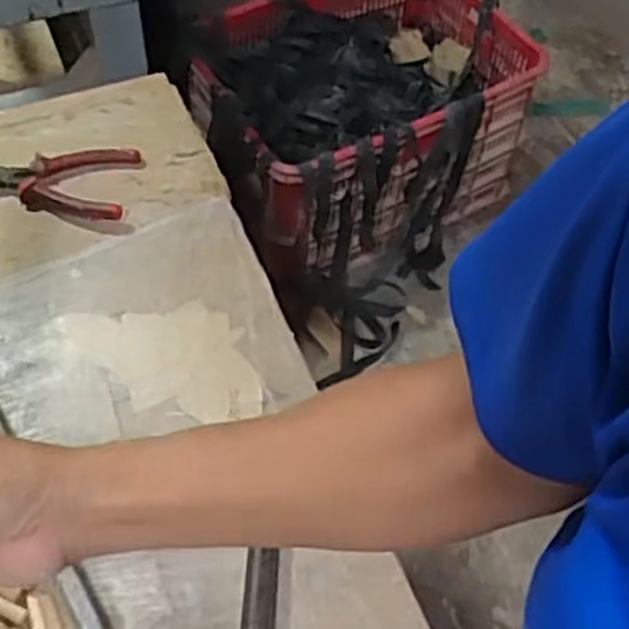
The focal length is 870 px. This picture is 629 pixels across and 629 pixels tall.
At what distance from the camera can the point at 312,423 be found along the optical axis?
462 millimetres

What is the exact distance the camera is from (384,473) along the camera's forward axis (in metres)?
0.451

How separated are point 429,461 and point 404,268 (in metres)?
1.392

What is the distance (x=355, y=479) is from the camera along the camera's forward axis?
45.4 cm

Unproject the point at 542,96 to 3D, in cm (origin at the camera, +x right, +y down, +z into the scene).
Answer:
(55.3, -53.0, 205.6)

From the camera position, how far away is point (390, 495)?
0.454 m

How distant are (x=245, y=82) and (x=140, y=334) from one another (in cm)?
95.7

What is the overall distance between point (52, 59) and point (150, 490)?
1240 millimetres

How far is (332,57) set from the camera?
172.8 cm

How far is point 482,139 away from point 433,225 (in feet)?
0.708

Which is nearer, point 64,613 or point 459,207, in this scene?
point 64,613

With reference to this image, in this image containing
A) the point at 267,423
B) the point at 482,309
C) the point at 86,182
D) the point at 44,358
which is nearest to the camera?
the point at 482,309

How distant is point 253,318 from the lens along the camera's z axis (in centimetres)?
78.7

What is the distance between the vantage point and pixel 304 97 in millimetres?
1697

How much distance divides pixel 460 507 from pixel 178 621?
28.9 centimetres

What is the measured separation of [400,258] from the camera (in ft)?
5.905

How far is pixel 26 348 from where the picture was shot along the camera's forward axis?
30.18 inches

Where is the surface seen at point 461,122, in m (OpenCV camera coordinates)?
(0.268, -0.348, 1.549)

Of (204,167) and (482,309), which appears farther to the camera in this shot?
(204,167)

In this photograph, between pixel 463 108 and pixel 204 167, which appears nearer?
pixel 204 167

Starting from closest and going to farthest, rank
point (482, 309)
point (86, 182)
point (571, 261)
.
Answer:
1. point (571, 261)
2. point (482, 309)
3. point (86, 182)

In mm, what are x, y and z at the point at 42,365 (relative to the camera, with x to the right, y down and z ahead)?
(-231, 41, 759)

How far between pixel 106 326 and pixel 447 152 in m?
0.967
